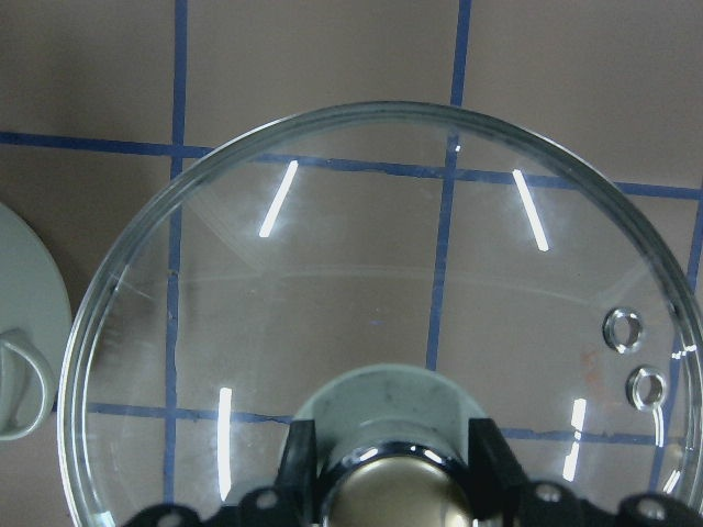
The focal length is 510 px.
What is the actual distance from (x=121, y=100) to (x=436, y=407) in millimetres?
397

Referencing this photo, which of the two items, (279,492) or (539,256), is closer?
(279,492)

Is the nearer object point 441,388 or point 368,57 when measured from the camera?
point 441,388

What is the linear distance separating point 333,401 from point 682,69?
1.508 feet

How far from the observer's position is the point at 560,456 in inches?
18.83

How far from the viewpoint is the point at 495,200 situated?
0.438 metres

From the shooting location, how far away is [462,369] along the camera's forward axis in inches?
18.52

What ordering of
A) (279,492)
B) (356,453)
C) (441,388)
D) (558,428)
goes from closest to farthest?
(279,492) → (356,453) → (441,388) → (558,428)

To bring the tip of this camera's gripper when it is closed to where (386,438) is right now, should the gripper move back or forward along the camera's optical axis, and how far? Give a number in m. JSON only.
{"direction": "back", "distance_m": 0.024}

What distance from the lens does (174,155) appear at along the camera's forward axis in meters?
0.436

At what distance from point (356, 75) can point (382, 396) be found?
0.344 m

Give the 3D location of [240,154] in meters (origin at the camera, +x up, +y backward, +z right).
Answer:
(0.039, -0.189, -0.044)

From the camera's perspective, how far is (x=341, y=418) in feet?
0.495

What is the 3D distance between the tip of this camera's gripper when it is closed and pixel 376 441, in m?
0.027

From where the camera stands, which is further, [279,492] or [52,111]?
[52,111]

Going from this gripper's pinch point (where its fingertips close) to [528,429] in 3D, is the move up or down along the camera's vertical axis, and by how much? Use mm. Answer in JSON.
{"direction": "down", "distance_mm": 97}

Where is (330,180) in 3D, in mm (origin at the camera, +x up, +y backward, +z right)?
(69, -437, -24)

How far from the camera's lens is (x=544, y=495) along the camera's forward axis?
0.109 meters

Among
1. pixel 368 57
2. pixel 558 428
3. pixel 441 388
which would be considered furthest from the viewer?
pixel 558 428

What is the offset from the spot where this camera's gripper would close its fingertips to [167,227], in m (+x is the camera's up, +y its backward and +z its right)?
(0.072, -0.031, -0.083)

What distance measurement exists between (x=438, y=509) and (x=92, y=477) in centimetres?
13.9

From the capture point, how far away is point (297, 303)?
1.352 ft

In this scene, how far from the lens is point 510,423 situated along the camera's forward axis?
0.465 m

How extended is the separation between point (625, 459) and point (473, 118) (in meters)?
0.370

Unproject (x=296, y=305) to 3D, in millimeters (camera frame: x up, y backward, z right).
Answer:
(-37, -412, -50)

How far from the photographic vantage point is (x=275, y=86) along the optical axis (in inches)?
16.99

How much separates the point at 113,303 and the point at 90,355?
0.83 inches
